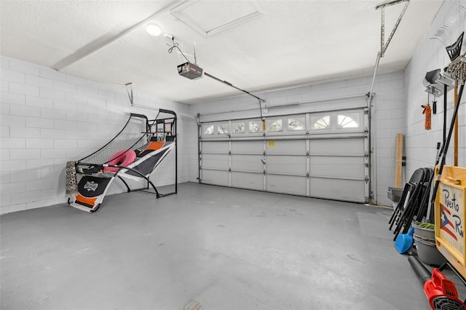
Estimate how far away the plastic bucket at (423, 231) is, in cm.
189.0
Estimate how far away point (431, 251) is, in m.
1.887
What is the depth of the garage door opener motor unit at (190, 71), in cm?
297.7
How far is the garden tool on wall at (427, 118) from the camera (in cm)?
251.4
